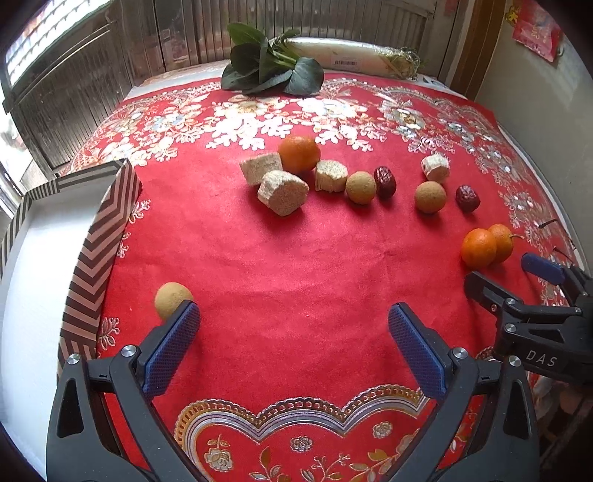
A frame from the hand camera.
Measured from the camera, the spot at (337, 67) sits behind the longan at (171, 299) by twenty-two centimetres.
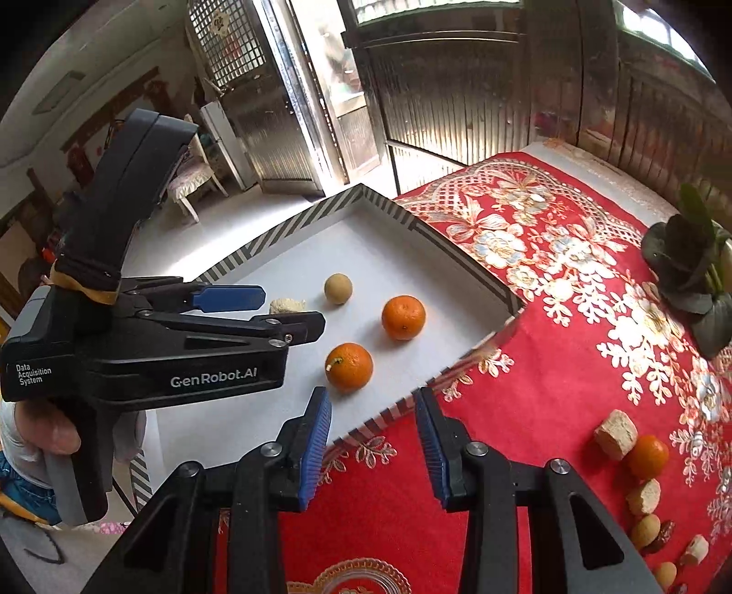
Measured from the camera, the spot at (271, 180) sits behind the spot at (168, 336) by one hundred ninety-five centimetres.
